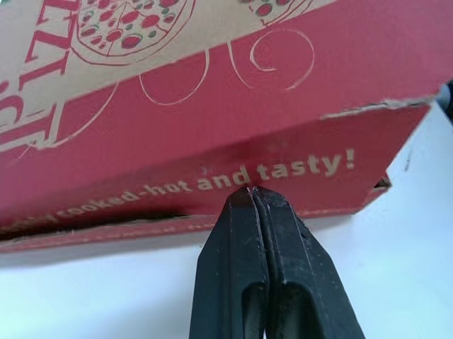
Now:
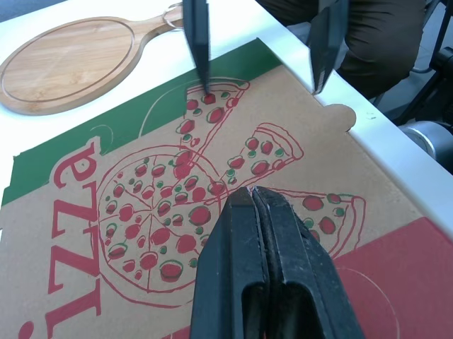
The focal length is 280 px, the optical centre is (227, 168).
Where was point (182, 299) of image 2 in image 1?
[134, 58]
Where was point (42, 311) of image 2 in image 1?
[17, 74]
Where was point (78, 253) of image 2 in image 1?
[55, 34]
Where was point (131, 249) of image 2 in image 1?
[101, 28]
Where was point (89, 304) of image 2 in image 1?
[56, 67]
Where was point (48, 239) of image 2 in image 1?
[33, 25]
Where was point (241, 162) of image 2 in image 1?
out of view
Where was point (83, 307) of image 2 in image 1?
[51, 70]
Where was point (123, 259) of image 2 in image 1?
[93, 36]
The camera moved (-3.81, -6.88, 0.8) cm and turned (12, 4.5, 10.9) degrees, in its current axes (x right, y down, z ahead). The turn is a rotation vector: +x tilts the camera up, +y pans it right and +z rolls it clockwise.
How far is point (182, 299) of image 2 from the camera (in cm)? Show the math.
In image 1: (134, 58)
Lens distortion: small
Corrected for the turn = (134, 58) rotated by (-12, -4.5, -10.9) degrees = (101, 140)
Disparity in y = 140 − 299 = -159 px
Pixels from centre = 140 − 168 = -28 px
Depth = (focal length × move down − pixels from centre × move ahead) ÷ disparity = (280 × (-6.88) − (-28) × 0.8) ÷ (-159) = (-1926.4 − (-22.4)) ÷ (-159) = -1904 ÷ (-159) = 12.0 cm
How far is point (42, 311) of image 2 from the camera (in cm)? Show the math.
In image 1: (17, 74)
Lens distortion: small
Corrected for the turn = (17, 74) rotated by (-12, -4.5, -10.9) degrees = (-21, 176)
Disparity in y = 176 − 311 = -135 px
Pixels from centre = 176 − 168 = 8 px
Depth = (focal length × move down − pixels from centre × move ahead) ÷ disparity = (280 × (-6.88) − 8 × 0.8) ÷ (-135) = (-1926.4 − 6.4) ÷ (-135) = -1932.8 ÷ (-135) = 14.3 cm
